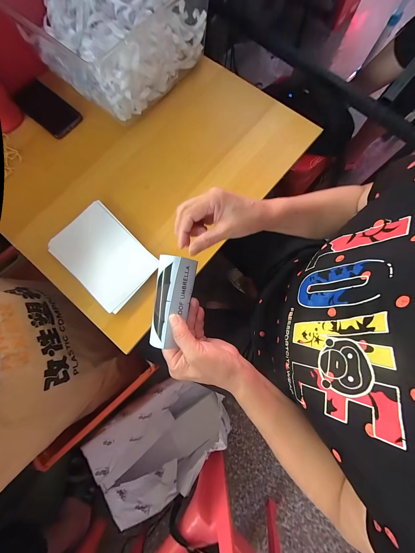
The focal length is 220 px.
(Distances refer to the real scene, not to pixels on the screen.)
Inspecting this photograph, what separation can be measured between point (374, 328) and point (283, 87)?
0.68 m

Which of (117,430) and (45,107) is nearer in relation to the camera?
(45,107)

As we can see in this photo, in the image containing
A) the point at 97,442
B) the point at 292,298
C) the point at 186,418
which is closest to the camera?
the point at 292,298

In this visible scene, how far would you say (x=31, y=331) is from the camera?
16.45 inches

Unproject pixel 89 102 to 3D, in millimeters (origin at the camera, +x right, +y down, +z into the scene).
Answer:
(-254, -375, 467)

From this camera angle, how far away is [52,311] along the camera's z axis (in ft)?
1.61

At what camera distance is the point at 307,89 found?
0.58 m

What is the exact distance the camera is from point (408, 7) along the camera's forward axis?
94.1 centimetres

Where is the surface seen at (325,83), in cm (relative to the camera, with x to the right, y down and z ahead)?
(30.8, -50.3, 56.5)

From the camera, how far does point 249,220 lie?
0.27 m

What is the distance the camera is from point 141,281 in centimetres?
38.8

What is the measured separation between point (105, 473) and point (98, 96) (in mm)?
972

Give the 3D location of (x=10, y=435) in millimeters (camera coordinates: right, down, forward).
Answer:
(-345, 280, 380)

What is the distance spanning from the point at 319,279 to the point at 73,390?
567 mm

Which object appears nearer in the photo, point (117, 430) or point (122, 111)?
point (122, 111)

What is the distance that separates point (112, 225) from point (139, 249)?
0.247 ft

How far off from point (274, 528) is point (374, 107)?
4.141ft

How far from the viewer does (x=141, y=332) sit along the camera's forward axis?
38.7cm

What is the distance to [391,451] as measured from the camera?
0.508 feet

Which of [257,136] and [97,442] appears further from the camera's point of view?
[97,442]

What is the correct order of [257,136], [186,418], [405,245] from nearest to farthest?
[405,245]
[257,136]
[186,418]

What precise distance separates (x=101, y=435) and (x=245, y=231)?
0.78 m

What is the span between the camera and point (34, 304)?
0.45 m
